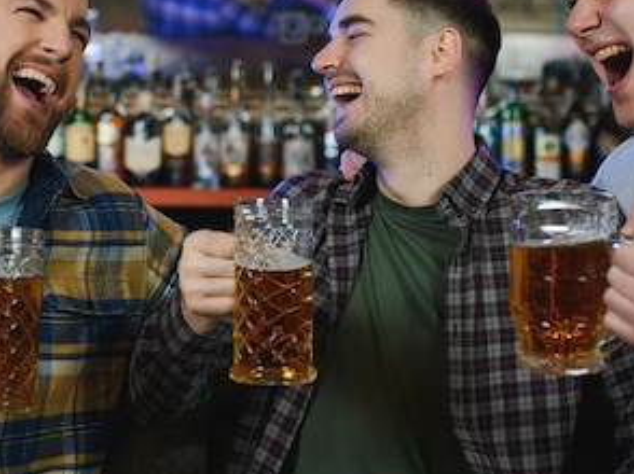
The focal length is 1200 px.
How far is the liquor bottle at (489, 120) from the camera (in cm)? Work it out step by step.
Edges: (487, 89), (498, 161)
Actual span: about 27.3 cm
Apparent span = sqrt((498 - 487)^2 + (161 - 89)^2) = 73 px
Depth = focal length * actual span / apparent span = 1200 * 27.3 / 73 = 448.8 cm
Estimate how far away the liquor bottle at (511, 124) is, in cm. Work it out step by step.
Edges: (514, 84), (512, 172)
Actual span: about 32.2 cm
Apparent span = sqrt((514 - 512)^2 + (172 - 84)^2) = 88 px
Depth = focal length * actual span / apparent span = 1200 * 32.2 / 88 = 439.1 cm
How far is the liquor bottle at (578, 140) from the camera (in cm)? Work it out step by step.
Edges: (580, 103), (574, 179)
Actual span: about 28.3 cm
Apparent span = sqrt((580 - 574)^2 + (179 - 103)^2) = 76 px
Depth = focal length * actual span / apparent span = 1200 * 28.3 / 76 = 446.8 cm
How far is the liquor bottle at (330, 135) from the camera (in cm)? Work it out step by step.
Edges: (329, 101), (333, 168)
Actual span: about 25.1 cm
Apparent span = sqrt((333 - 329)^2 + (168 - 101)^2) = 67 px
Depth = focal length * actual span / apparent span = 1200 * 25.1 / 67 = 449.6 cm
